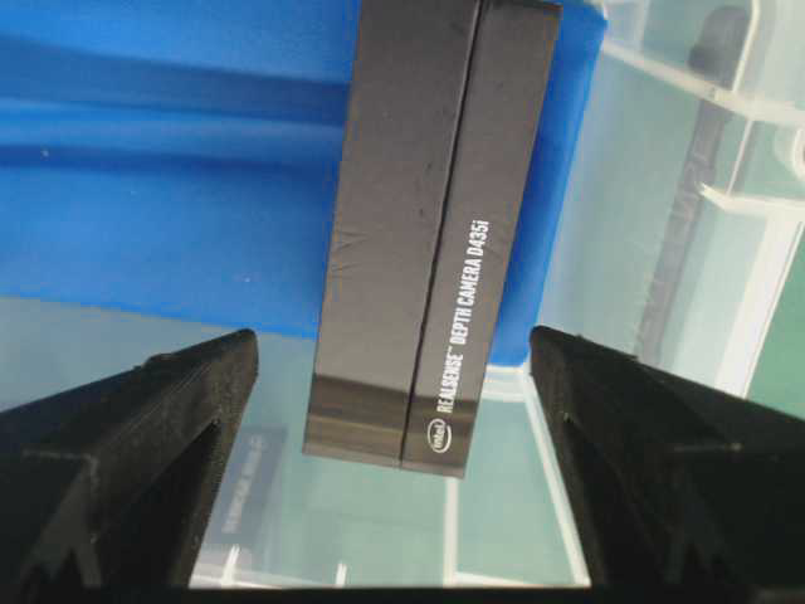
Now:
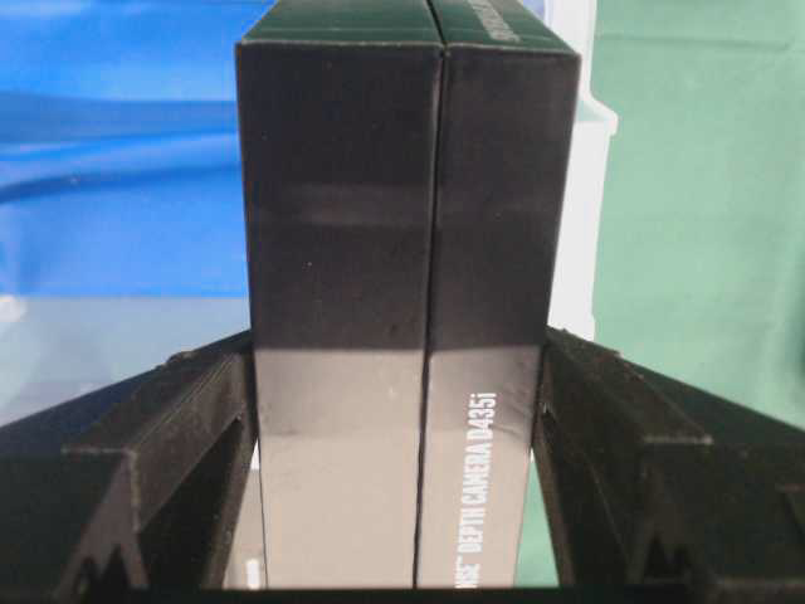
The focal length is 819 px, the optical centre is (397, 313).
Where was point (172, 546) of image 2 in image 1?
on the gripper
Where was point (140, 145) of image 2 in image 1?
[137, 120]
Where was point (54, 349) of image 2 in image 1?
[4, 353]
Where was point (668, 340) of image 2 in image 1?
hidden
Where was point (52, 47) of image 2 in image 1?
out of view
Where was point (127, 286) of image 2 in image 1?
[101, 292]
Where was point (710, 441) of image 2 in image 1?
on the gripper
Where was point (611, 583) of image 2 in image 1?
on the gripper
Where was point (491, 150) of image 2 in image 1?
out of view
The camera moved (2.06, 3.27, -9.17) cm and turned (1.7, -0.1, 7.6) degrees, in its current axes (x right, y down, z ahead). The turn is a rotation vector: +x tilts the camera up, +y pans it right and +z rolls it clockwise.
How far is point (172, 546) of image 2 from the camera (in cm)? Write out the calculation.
Match in image 1: it moves with the camera, so can't triangulate
Depth by eye ≈ 11.9 cm
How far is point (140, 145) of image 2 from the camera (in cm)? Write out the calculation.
Match in image 1: (137, 120)
Lens distortion: small
With the camera's turn undone = (137, 120) rotated by (-1.7, 0.1, -7.6) degrees = (119, 181)
Disparity in y = 181 - 145 = 36 px
Pixels from centre = 181 - 313 = -132 px
Depth = (focal length · move down - pixels from centre · move ahead) / disparity = (819 · 3.27 - (-132) · (-9.17)) / 36 = (2678.13 - 1210.44) / 36 = 1467.69 / 36 = 40.8 cm
